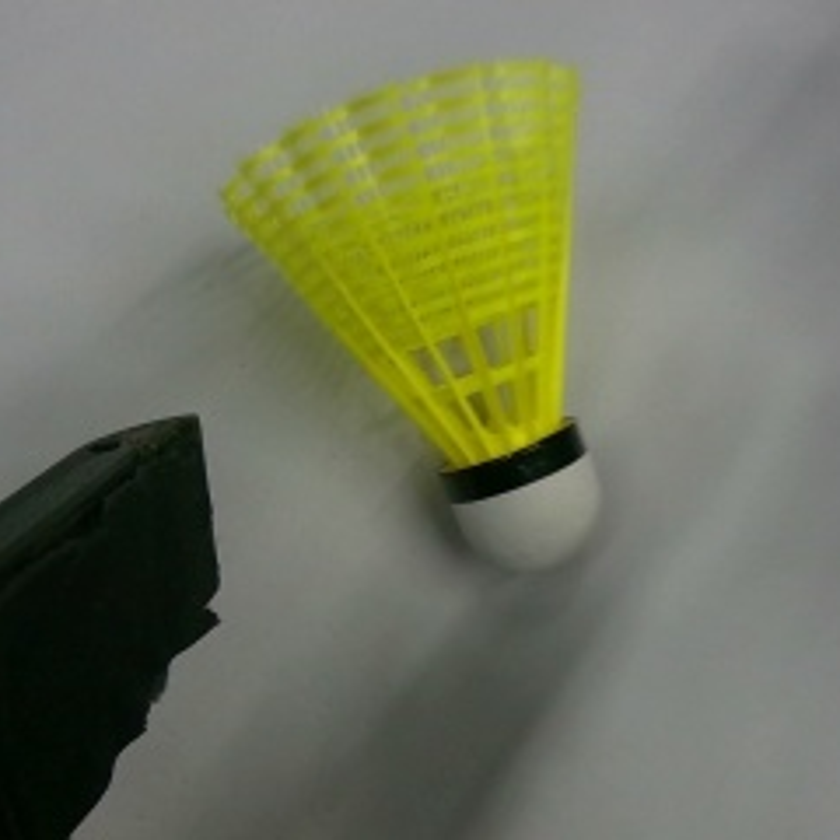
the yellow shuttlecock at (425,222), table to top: 5.9 cm
